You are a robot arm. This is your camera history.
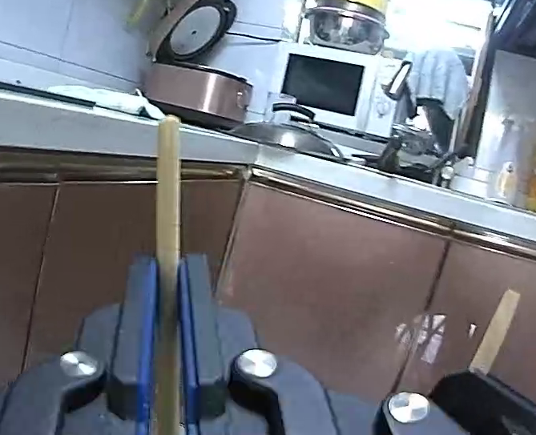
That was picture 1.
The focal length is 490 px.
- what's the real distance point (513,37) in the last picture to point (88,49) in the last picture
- 124.3cm
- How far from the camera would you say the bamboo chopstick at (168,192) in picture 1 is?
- 12.2cm
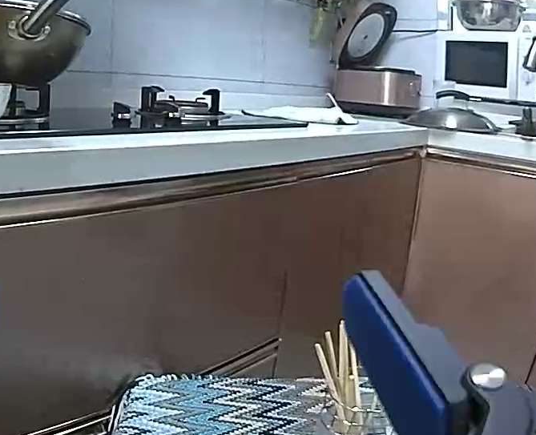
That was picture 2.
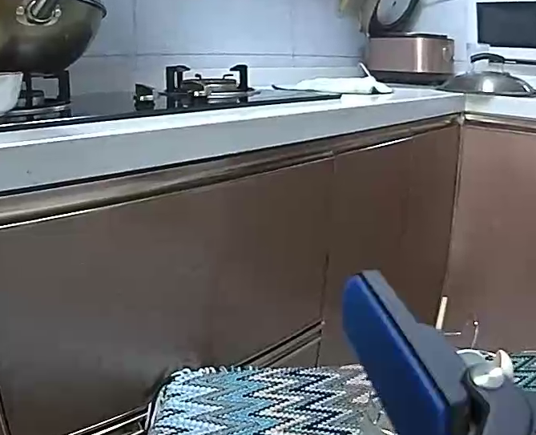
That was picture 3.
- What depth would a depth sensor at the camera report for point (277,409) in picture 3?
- 59.3cm
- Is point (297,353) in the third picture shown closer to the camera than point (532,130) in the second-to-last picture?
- yes
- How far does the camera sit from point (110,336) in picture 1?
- 9.0cm
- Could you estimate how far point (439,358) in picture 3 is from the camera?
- 10.0cm
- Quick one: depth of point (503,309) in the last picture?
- 124.5cm
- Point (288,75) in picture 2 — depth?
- 167.6cm
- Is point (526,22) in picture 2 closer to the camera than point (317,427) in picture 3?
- no
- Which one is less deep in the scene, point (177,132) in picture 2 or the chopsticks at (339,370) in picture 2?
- the chopsticks at (339,370) in picture 2
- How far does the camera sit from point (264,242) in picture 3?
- 72.3cm
